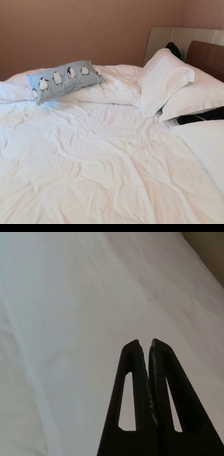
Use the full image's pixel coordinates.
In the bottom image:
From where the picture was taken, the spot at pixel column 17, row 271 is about 19 inches away.
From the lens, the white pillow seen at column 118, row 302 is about 15 inches away.
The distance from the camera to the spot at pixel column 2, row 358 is 20 inches.
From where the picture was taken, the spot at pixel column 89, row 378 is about 13 inches away.
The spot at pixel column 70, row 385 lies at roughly 14 inches from the camera.
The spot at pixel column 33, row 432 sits 18 inches from the camera.
